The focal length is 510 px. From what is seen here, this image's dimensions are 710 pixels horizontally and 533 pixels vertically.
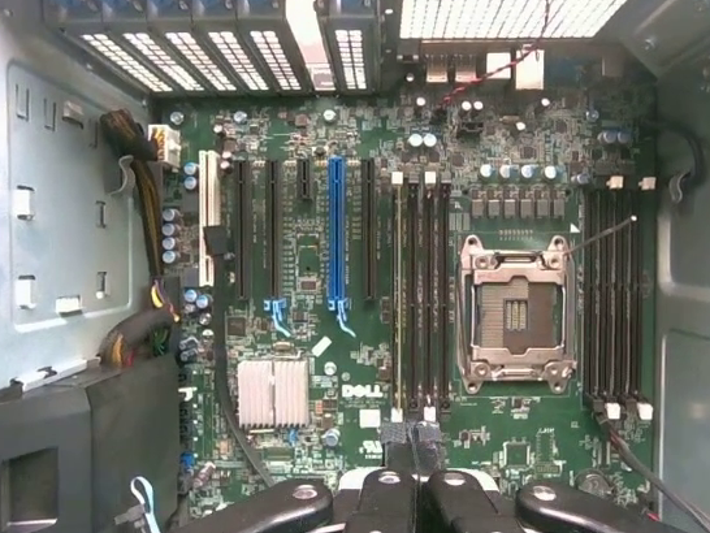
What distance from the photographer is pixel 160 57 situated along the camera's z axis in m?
0.274

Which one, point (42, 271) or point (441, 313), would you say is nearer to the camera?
point (42, 271)

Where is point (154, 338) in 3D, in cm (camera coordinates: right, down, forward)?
(-12.2, 4.4, 31.6)

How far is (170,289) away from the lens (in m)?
0.325

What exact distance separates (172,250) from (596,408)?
0.286 m

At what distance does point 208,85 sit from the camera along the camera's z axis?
31.7cm

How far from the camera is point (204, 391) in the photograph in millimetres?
343

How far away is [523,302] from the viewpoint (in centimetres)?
32.7

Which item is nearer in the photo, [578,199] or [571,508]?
[571,508]

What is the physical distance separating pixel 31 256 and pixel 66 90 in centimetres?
8.5

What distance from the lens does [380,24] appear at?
26.0 centimetres

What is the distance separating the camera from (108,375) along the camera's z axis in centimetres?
25.5

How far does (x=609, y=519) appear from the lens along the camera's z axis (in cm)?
8.9

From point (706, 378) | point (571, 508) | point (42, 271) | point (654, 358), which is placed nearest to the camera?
point (571, 508)

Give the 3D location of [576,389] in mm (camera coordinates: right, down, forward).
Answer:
(145, 81, 328)

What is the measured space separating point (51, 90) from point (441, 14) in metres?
0.193

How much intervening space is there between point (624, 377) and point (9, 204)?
34.9 centimetres
